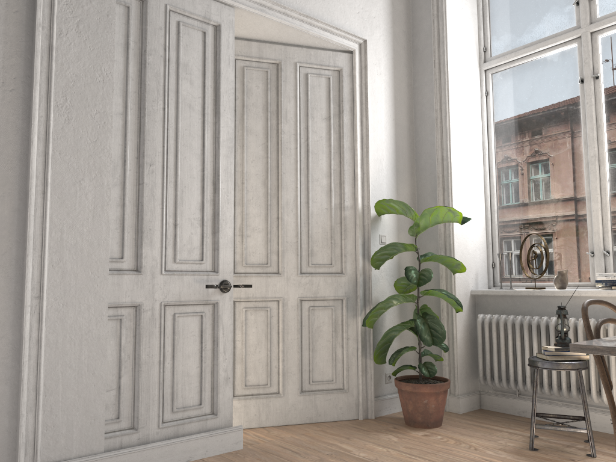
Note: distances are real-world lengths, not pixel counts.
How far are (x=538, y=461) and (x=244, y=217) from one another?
94.2 inches

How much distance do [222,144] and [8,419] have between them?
6.21 ft

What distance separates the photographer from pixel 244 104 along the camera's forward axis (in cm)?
392

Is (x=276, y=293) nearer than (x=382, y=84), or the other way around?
(x=276, y=293)

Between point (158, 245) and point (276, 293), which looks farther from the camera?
point (276, 293)

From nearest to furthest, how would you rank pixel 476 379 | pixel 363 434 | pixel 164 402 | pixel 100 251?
pixel 100 251, pixel 164 402, pixel 363 434, pixel 476 379

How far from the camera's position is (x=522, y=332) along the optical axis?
3900 millimetres

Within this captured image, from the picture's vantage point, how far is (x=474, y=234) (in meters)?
4.42

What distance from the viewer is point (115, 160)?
295 cm

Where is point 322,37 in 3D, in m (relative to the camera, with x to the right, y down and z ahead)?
(0.11, -1.47, 3.97)

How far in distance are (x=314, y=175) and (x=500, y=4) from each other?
2.29 metres

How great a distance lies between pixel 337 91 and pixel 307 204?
3.06 ft

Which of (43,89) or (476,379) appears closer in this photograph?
(43,89)

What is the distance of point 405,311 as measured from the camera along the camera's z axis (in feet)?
14.2

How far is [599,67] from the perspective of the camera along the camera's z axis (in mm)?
3916

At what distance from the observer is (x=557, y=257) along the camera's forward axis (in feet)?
13.4

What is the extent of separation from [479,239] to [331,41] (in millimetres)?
1996

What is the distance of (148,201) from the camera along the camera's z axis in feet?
9.95

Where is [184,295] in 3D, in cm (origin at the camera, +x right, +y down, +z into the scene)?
(-72, 35, 313)

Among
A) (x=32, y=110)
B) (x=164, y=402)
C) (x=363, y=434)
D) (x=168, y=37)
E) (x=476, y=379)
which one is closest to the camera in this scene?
(x=32, y=110)

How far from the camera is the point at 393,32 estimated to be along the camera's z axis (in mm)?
4521

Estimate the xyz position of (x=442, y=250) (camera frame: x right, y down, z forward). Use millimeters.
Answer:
(1076, 120, 4271)

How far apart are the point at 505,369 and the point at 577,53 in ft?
8.03
